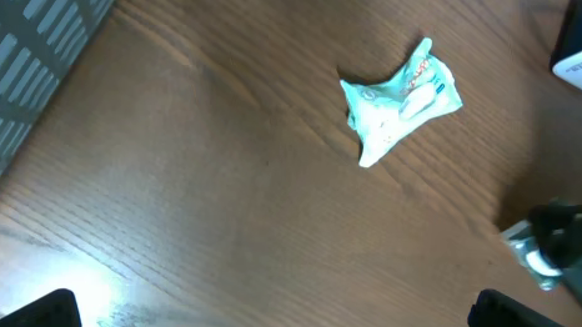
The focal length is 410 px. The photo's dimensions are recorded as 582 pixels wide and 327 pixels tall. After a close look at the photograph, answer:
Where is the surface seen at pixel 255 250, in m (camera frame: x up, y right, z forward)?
(-0.078, -0.032, 0.362)

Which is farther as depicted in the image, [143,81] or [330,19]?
[330,19]

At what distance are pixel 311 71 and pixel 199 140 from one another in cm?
12.2

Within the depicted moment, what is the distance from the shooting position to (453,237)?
419mm

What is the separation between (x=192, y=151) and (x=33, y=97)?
128 millimetres

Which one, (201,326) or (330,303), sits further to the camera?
(330,303)

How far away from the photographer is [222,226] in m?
0.354

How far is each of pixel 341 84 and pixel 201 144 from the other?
0.143 m

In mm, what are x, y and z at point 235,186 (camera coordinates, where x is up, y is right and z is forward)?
(-21, -50, 358)

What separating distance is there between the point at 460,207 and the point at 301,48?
228 mm

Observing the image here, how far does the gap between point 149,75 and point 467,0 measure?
0.330 meters

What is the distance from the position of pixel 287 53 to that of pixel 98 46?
0.535 ft

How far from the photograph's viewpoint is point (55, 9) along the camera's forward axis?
0.691ft

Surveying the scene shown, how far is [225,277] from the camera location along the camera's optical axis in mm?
354

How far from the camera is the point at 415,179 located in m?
0.408

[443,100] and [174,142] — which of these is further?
[443,100]

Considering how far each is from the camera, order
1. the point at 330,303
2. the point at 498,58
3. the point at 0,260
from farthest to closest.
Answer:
the point at 498,58 > the point at 330,303 > the point at 0,260

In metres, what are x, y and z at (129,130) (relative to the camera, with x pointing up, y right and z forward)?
(0.028, -0.136, 0.334)

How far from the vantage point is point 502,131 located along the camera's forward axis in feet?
1.440

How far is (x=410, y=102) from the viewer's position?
14.57 inches

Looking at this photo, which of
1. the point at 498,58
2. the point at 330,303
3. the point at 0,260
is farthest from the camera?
the point at 498,58

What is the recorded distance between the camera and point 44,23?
0.675 feet

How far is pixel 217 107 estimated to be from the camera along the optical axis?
355 millimetres
